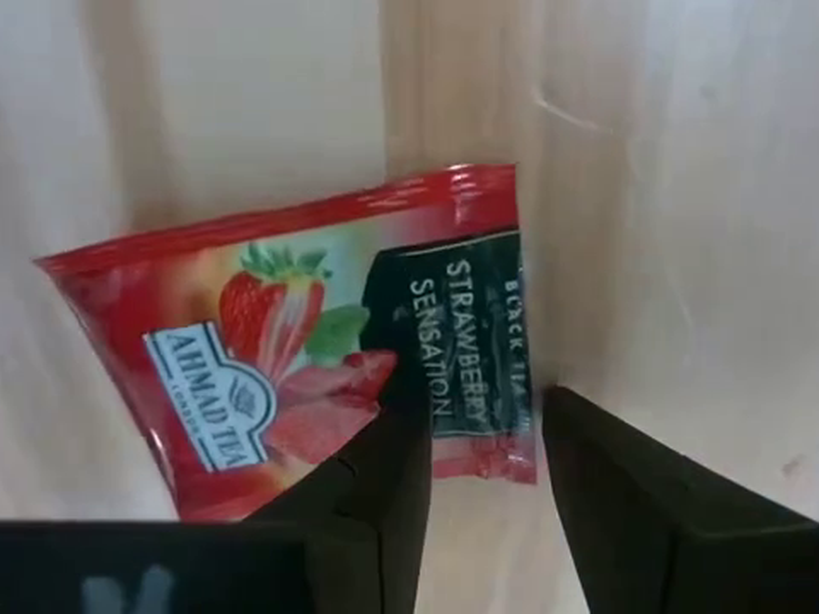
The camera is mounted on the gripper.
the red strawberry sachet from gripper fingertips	4.3 centimeters
